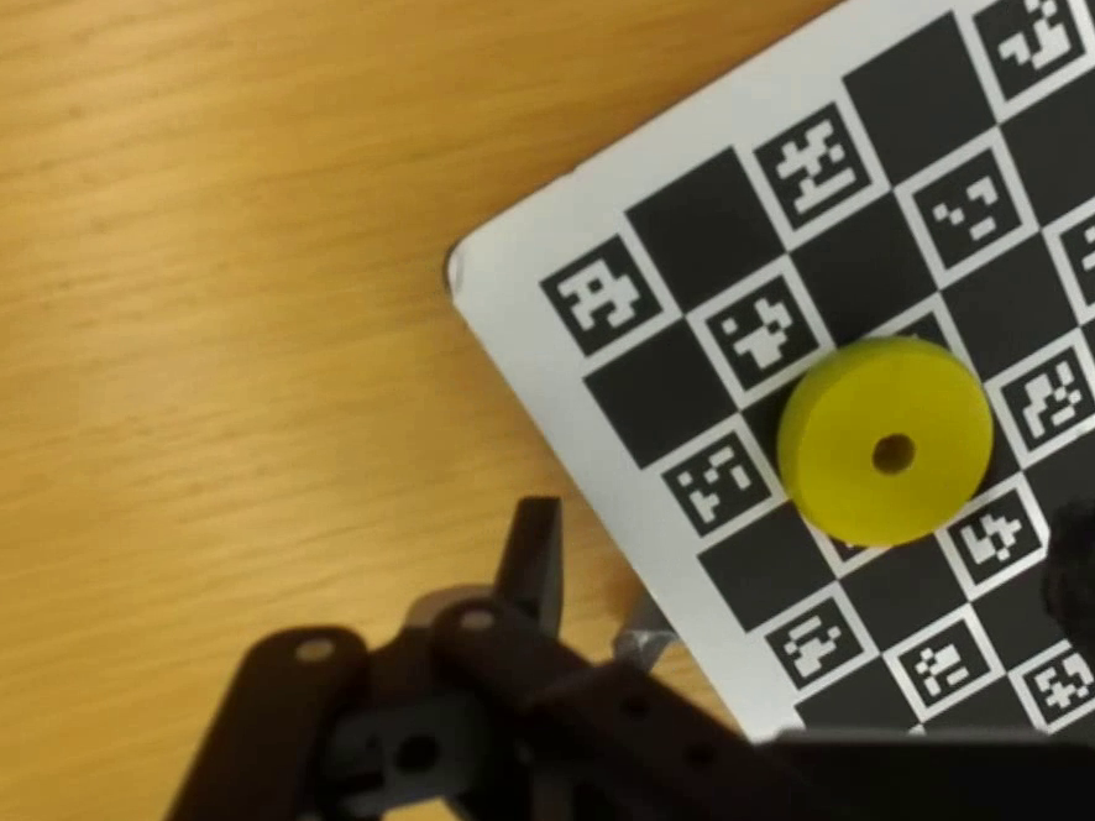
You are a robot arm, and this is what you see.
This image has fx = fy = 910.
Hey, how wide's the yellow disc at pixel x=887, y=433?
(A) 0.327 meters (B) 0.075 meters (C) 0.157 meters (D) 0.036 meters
D
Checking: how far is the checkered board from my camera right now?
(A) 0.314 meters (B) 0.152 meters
B
